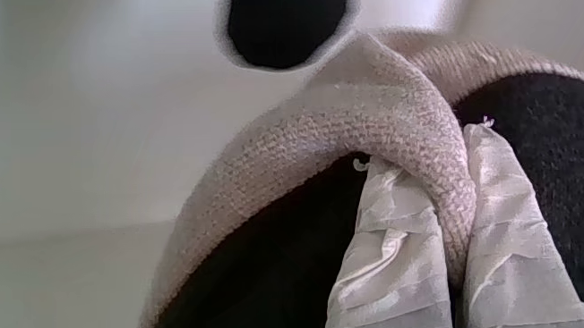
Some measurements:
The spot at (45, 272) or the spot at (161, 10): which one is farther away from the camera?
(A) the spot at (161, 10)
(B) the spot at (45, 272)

B

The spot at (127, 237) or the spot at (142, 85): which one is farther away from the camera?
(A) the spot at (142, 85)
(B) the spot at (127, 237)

B

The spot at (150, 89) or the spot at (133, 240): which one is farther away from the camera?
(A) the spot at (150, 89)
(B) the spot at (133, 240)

B

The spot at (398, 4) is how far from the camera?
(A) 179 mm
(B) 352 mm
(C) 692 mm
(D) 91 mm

C

